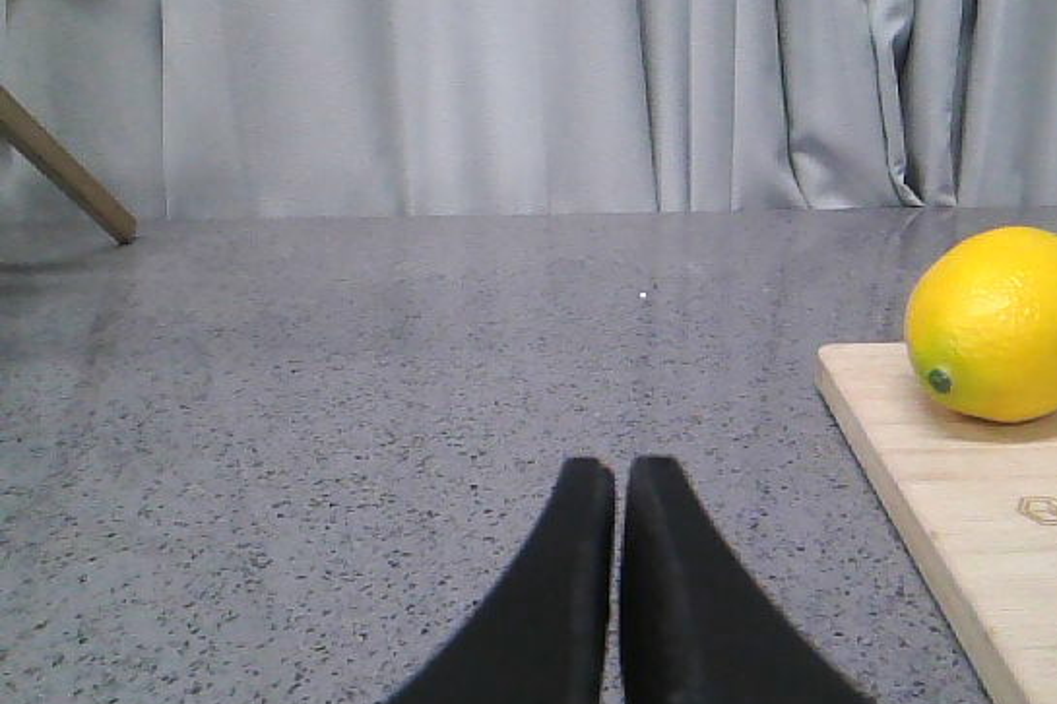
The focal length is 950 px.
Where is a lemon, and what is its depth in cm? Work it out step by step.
Location: (1009, 322)
Endpoints: (1012, 227), (1012, 421)
Size in the image = 421 - 227 = 194 px
Actual size ≈ 7.2 cm
Depth = focal length × actual size / size in the image = 950 × 7.2 / 194 = 35.3 cm
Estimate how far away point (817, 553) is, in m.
0.308
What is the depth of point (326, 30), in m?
0.703
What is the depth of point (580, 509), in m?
0.098
